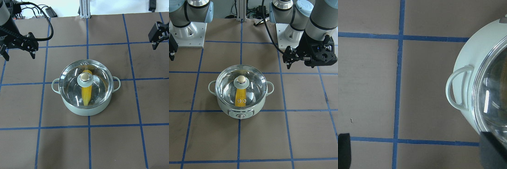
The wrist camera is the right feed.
Operator: How far do I shift left or right to line up with the pot at 469,65 (mm)? Format: JSON Count right as positive.
Robot: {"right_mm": 103}
Operator: Is the pot at 469,65 still farther away than 90 mm along the line the tool tip is pointing? Format: JSON
Robot: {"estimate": true}
Operator: how far up or down should you move the gripper, in its own frame, to line up on the pot at 469,65 (mm)? Format: JSON Count down as positive.
Robot: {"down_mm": -31}
